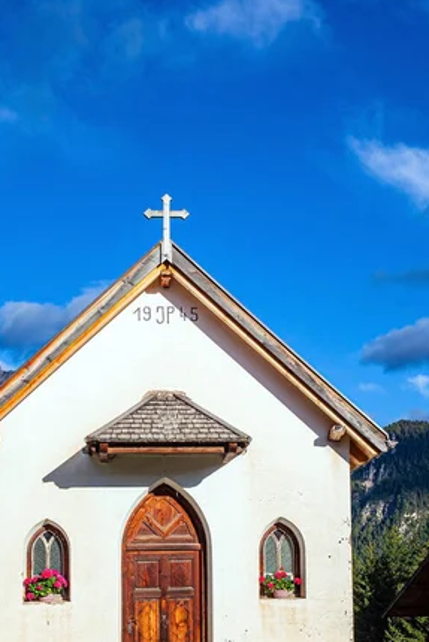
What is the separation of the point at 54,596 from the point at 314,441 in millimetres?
4777

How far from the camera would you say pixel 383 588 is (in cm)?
5998

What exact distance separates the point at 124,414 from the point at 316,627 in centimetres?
454

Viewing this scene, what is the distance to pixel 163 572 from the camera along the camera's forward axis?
15.1 metres

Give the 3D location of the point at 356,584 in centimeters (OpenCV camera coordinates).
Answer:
(919, 1709, 6120)

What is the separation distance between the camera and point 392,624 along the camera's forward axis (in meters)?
56.0

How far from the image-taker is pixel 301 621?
49.0 ft

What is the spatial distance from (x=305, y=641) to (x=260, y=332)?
498cm

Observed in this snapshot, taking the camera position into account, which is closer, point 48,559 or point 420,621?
point 48,559

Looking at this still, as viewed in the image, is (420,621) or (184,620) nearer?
(184,620)

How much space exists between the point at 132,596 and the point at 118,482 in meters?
1.80

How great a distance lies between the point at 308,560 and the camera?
598 inches

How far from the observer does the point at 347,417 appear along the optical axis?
15.4 meters

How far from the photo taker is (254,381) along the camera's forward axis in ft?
51.7

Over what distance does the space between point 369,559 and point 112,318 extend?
51005 mm

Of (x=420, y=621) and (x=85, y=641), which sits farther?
(x=420, y=621)

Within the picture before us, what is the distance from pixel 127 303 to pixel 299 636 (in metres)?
6.00

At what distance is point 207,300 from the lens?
15.7m

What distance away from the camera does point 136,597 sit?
49.1 ft

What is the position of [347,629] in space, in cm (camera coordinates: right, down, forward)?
(211, 490, 1498)

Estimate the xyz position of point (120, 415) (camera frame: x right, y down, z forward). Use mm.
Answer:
(-1479, 1493, 15010)
